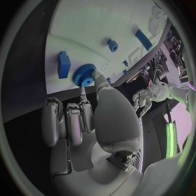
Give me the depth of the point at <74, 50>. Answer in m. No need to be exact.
0.07 meters
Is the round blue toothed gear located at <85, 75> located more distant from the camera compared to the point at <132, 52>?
no
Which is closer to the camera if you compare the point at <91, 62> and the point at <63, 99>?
the point at <91, 62>
